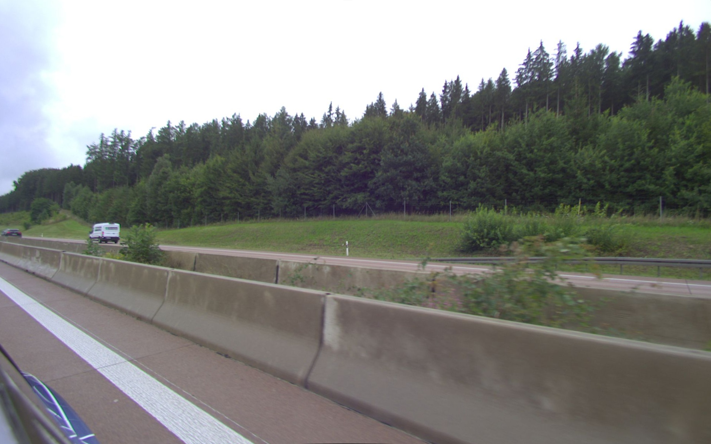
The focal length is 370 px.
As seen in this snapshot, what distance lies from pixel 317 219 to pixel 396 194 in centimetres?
1097

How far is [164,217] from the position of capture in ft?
254

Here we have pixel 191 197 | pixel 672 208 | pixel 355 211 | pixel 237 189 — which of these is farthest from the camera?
pixel 191 197

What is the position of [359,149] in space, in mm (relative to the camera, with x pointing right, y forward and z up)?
(1201, 45011, 8429)

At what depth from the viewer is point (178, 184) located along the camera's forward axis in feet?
242

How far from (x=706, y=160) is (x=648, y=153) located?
3.27 m

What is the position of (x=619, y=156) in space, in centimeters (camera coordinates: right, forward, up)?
(2132, 2924, 493)

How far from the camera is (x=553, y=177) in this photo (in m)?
31.1

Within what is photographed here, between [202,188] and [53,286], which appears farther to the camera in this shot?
[202,188]

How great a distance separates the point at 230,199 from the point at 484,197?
4113 centimetres

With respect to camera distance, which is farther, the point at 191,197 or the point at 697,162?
the point at 191,197

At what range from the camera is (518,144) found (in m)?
34.5

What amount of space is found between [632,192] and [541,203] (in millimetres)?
7401

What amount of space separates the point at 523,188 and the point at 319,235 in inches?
785

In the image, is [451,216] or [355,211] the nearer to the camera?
[451,216]

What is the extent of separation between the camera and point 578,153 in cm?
3054

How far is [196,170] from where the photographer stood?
75574 millimetres

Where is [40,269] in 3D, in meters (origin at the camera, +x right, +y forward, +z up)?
(-9.58, 11.41, -1.47)

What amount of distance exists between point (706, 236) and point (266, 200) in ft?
159

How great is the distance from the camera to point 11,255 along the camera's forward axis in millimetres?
15827

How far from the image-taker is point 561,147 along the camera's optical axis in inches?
1272

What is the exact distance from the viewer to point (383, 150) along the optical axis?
142 feet

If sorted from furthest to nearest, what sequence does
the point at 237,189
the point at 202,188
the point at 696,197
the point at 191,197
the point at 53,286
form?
1. the point at 191,197
2. the point at 202,188
3. the point at 237,189
4. the point at 696,197
5. the point at 53,286
